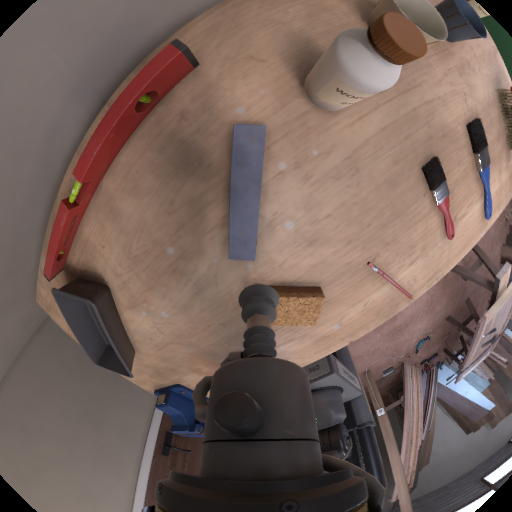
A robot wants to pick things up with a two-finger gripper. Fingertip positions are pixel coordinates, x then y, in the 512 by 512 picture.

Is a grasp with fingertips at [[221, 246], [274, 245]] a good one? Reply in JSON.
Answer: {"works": false, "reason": "off_balance"}

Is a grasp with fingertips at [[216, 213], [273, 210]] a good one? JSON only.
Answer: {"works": true}

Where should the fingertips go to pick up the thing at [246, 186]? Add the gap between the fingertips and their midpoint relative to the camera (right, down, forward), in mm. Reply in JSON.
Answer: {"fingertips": [[221, 194], [269, 197]], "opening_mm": 58, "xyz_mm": [-13, -73, 238]}

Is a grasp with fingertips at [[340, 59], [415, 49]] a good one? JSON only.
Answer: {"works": true}

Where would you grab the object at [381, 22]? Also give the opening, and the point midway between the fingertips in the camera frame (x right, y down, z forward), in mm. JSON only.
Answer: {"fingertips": [[346, 23], [404, 85]], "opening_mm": 58, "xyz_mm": [80, -134, 67]}

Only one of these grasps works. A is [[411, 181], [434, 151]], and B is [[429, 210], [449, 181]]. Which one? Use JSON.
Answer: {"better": "B", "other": "slips"}

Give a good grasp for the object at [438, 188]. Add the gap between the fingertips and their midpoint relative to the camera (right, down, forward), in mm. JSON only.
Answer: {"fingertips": [[429, 212], [450, 182]], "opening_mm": 73, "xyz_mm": [304, -97, 226]}

